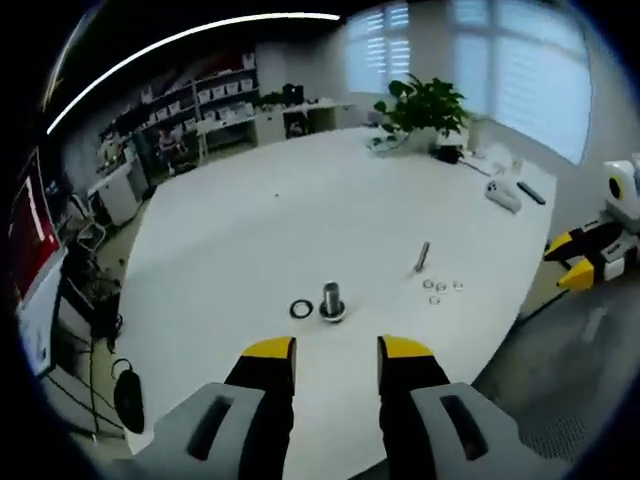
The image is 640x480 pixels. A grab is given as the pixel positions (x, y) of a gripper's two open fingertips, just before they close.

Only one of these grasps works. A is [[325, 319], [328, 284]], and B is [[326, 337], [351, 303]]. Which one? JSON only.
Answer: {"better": "A", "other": "slips"}

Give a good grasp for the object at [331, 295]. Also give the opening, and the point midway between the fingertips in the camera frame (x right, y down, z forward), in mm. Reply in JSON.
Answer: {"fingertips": [[316, 301], [347, 301]], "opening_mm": 41, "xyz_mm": [-2, 74, 267]}

